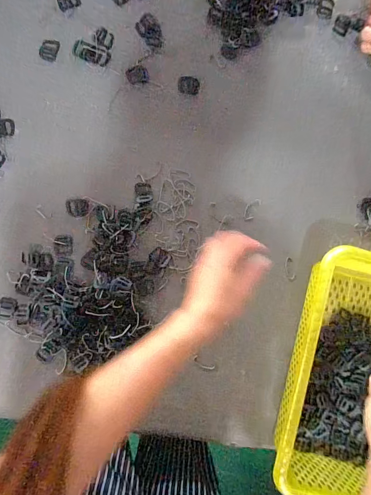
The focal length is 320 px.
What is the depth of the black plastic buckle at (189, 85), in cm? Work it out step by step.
Edges: (177, 85), (200, 85)
True size ~ 3.7 cm
Size in the image = 200 - 177 = 23 px
Depth = focal length * true size / size in the image = 320 * 3.7 / 23 = 51.5 cm
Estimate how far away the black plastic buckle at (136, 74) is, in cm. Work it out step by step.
Edges: (125, 74), (149, 74)
True size ~ 3.8 cm
Size in the image = 149 - 125 = 24 px
Depth = focal length * true size / size in the image = 320 * 3.8 / 24 = 50.7 cm
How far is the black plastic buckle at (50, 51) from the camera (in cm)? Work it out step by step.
Edges: (54, 40), (46, 61)
True size ~ 3.5 cm
Size in the image = sqrt((54 - 46)**2 + (61 - 40)**2) = 22 px
Depth = focal length * true size / size in the image = 320 * 3.5 / 22 = 50.9 cm
